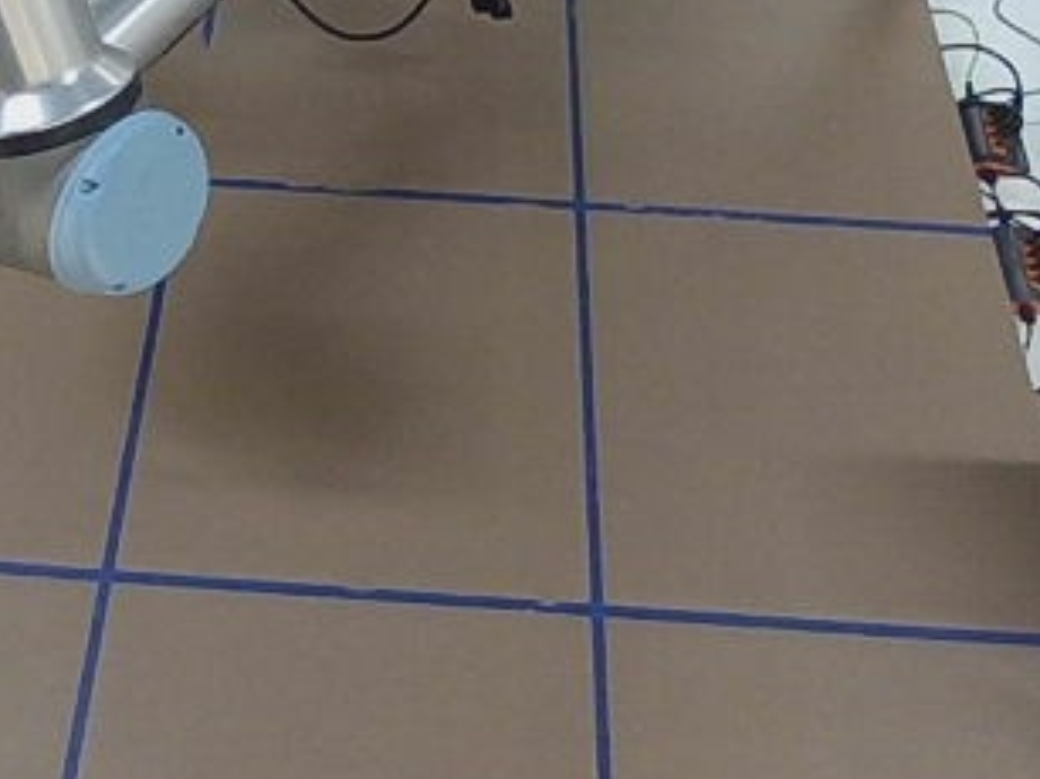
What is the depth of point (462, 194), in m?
1.24
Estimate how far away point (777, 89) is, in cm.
132.5
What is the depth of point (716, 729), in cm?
95.5
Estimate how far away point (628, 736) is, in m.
0.95
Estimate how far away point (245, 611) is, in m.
1.01
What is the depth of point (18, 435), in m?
1.09
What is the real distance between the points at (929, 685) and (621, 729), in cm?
24.7
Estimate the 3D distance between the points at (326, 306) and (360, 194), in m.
0.14
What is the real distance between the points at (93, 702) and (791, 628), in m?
0.56
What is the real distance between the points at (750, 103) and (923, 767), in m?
0.66
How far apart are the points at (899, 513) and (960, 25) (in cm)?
72.2
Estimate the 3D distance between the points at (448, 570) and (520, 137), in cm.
46.9
